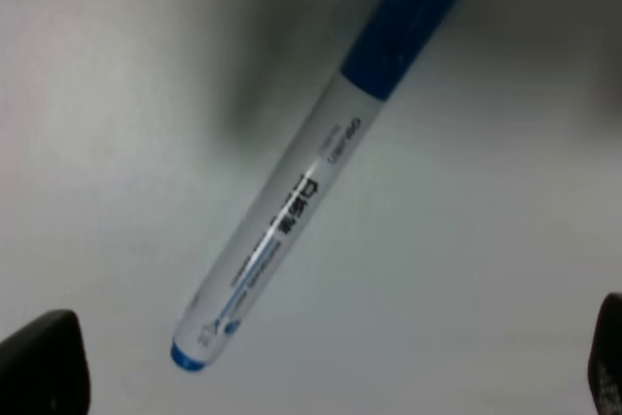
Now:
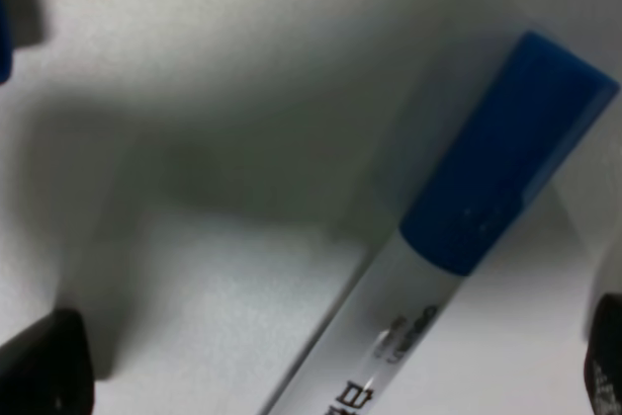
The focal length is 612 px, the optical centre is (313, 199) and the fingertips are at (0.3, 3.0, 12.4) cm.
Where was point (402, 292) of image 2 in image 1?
[339, 108]
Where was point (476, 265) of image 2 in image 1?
[392, 92]
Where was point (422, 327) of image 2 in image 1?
[351, 134]
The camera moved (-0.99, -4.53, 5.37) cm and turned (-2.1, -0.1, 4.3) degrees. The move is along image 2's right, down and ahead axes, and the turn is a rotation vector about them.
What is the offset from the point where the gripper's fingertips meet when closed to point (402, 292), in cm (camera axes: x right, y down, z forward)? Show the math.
In image 1: (339, 108)
Lens distortion: small
Corrected for the turn = (339, 108) rotated by (2.1, 0.1, -4.3) degrees = (332, 83)
Parallax in y = 83 − 292 = -209 px
Pixels from centre = 83 − 199 = -116 px
Depth = (focal length × move down − pixels from centre × move ahead) ÷ parallax = (612 × (-4.53) − (-116) × 5.37) ÷ (-209) = (-2772.36 − (-622.92)) ÷ (-209) = -2149.44 ÷ (-209) = 10.3 cm
Right of the camera = (x − centre x) × depth ÷ focal length = (402 − 313) × 10.3 ÷ 612 = 1.5 cm
Down from the camera = (y − centre y) × depth ÷ focal length = (292 − 199) × 10.3 ÷ 612 = 1.6 cm
Offset = (right, down, depth) − fingertips = (1.5, 1.6, 10.3) − (0.3, 3.0, 12.4) = (1.2, -1.4, -2.1) cm
Between the fingers? no
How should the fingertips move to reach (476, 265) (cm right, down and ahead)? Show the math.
In image 1: (392, 92)
Lens distortion: small
Corrected for the turn = (392, 92) rotated by (2.1, 0.1, -4.3) degrees = (385, 63)
Parallax in y = 63 − 265 = -202 px
Pixels from centre = 63 − 199 = -136 px
Depth = (focal length × move down − pixels from centre × move ahead) ÷ parallax = (612 × (-4.53) − (-136) × 5.37) ÷ (-202) = (-2772.36 − (-730.32)) ÷ (-202) = -2042.04 ÷ (-202) = 10.1 cm
Right of the camera = (x − centre x) × depth ÷ focal length = (476 − 313) × 10.1 ÷ 612 = 2.7 cm
Down from the camera = (y − centre y) × depth ÷ focal length = (265 − 199) × 10.1 ÷ 612 = 1.1 cm
Offset = (right, down, depth) − fingertips = (2.7, 1.1, 10.1) − (0.3, 3.0, 12.4) = (2.4, -1.9, -2.3) cm
Between the fingers? no
